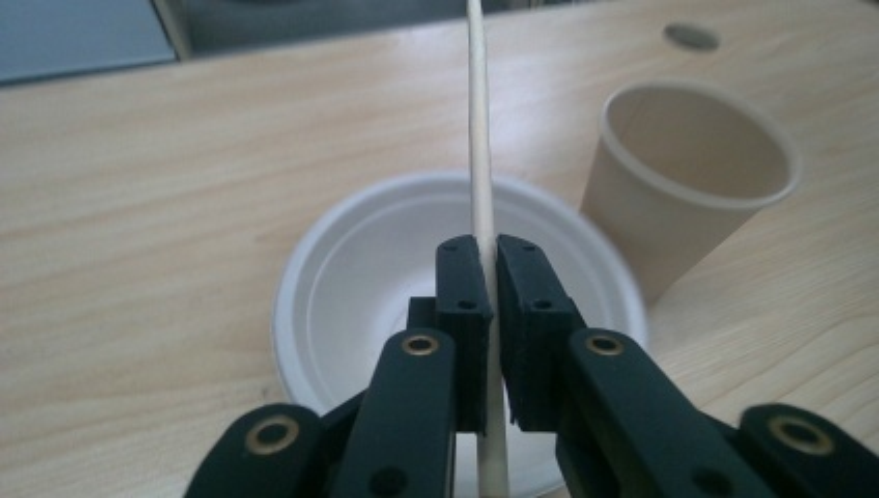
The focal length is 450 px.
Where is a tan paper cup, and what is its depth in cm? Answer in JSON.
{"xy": [697, 164], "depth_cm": 20.9}
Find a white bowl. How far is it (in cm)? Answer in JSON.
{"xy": [361, 260], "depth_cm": 19.3}
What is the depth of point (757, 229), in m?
0.259
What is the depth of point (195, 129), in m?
0.280
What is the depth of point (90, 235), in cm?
22.6
